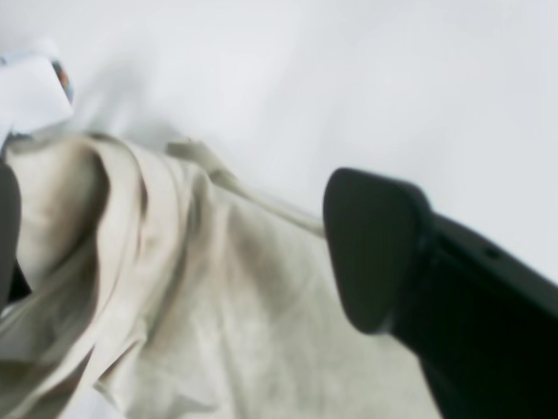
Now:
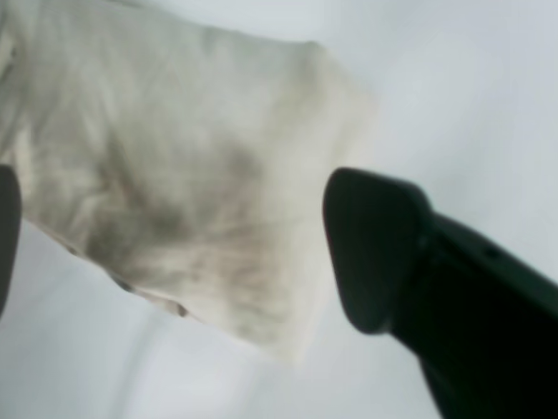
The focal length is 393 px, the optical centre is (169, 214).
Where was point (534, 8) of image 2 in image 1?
[528, 136]
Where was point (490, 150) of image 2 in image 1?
hidden
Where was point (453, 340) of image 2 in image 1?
on the gripper
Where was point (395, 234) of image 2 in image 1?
on the gripper
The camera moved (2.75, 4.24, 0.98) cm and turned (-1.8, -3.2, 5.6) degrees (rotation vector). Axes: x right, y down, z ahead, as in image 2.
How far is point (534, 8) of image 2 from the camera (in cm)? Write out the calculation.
Same point in image 1: (528, 136)
Lens distortion: too large to triangulate
Depth ≈ 24.2 cm
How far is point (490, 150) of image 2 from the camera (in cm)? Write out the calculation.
Same point in image 1: hidden, so can't triangulate
Depth ≈ 22.8 cm
